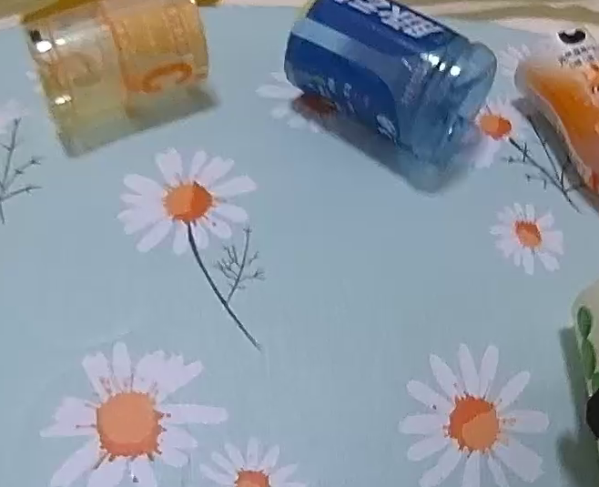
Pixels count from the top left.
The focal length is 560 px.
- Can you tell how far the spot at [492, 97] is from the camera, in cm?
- Around 31.6 centimeters.
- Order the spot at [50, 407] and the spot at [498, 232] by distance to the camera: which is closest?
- The spot at [50, 407].
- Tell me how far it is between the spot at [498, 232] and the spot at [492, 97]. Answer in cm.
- Around 10.2 centimeters.
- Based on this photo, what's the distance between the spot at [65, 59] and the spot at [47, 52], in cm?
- Around 0.9 centimeters.
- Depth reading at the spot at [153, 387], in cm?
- Around 20.3 centimeters.
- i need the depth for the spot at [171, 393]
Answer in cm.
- Around 20.2 centimeters.
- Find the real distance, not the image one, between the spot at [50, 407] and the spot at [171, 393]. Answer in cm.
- Around 4.8 centimeters.
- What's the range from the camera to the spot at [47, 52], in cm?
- Around 22.6 centimeters.
